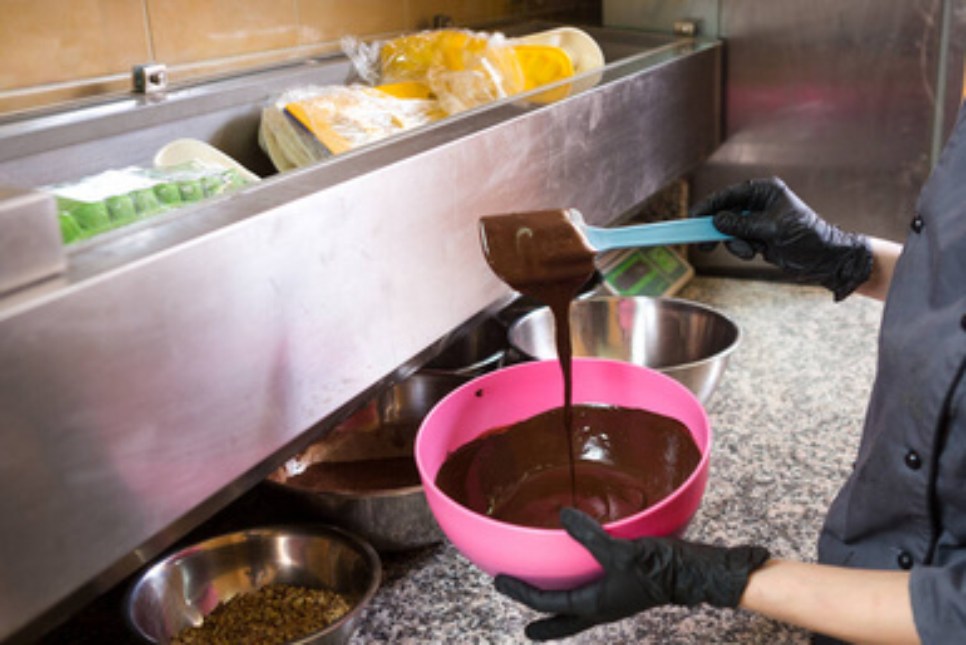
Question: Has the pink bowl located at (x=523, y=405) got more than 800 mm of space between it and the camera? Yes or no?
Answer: Yes.

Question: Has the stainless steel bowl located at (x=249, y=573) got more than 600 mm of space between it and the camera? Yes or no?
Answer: Yes.

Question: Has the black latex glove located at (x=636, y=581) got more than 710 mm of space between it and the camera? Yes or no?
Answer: Yes.

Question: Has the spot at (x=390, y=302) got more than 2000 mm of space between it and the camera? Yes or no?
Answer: No.

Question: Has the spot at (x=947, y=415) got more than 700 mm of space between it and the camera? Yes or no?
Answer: Yes.

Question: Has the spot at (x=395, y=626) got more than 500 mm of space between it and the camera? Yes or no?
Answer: Yes.

